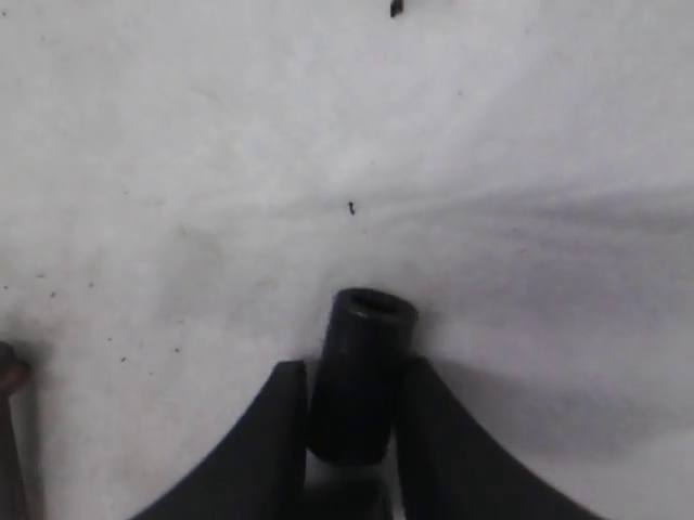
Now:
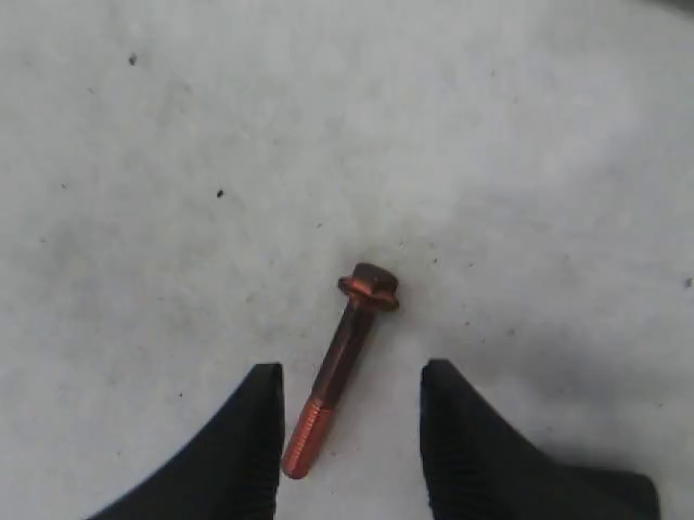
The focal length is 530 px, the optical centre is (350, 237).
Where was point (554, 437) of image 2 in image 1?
hidden
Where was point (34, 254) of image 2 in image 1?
out of view
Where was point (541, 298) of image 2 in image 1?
[200, 296]
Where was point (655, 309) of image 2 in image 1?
[329, 263]
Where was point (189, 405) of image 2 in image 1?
out of view
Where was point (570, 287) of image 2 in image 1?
[227, 271]
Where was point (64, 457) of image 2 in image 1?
out of view
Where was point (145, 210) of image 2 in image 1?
out of view
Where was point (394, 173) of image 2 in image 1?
out of view
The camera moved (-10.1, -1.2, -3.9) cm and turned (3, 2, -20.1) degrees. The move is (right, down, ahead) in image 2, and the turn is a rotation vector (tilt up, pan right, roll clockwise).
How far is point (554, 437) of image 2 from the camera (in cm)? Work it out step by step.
Same point in image 1: hidden, so can't triangulate
Depth ≈ 16.3 cm
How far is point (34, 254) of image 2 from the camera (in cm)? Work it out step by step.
Same point in image 1: out of view, so can't triangulate
Depth ≈ 18.7 cm
